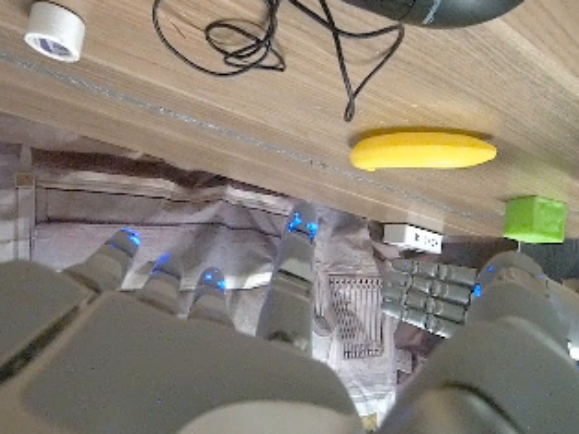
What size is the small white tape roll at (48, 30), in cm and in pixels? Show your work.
Actual size ≈ 4.4 cm
Edge pixels: (50, 58), (60, 5)
Apparent size = √((60 − 50)² + (58 − 5)²) = 54 px
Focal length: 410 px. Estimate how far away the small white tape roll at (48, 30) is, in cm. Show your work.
Depth = focal length × actual size / apparent size = 410 × 4.4 / 54 = 33.4 cm
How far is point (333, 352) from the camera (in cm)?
93.5
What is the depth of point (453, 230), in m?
1.002
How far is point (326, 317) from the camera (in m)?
0.941
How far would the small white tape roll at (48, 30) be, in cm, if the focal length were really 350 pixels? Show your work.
Depth = focal length × actual size / apparent size = 350 × 4.4 / 54 = 28.5 cm
